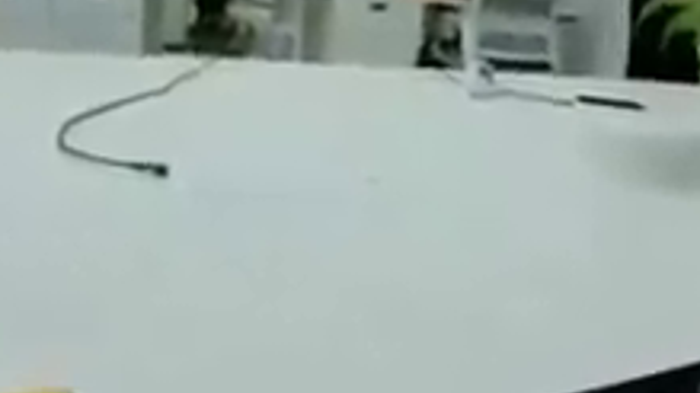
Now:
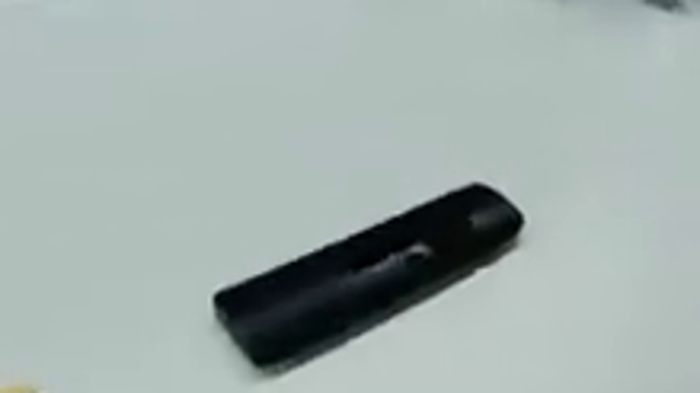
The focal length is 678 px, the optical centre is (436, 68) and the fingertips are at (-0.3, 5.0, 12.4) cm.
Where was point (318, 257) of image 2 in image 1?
out of view
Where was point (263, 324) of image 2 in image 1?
out of view
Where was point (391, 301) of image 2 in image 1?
out of view
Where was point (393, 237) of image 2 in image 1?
[638, 391]
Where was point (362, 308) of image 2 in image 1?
out of view
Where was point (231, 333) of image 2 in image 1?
out of view
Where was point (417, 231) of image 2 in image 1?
[658, 389]
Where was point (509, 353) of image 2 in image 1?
out of view
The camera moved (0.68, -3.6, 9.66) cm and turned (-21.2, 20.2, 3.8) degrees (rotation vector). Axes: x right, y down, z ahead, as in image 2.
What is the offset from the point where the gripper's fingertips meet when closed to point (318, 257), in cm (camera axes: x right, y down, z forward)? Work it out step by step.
Same point in image 1: out of view, so can't triangulate
Depth ≈ 27.6 cm
Right of the camera ≈ -5.0 cm
Down from the camera ≈ 8.0 cm
Offset = (right, down, depth) − fingertips = (-5.0, 8.0, 27.6) − (-0.3, 5.0, 12.4) = (-4.7, 3.0, 15.2) cm
Between the fingers? no
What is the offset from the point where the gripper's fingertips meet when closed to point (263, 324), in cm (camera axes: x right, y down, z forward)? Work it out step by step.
Same point in image 1: out of view, so can't triangulate
Depth ≈ 23.8 cm
Right of the camera ≈ -6.5 cm
Down from the camera ≈ 9.7 cm
Offset = (right, down, depth) − fingertips = (-6.5, 9.7, 23.8) − (-0.3, 5.0, 12.4) = (-6.2, 4.7, 11.4) cm
Between the fingers? no
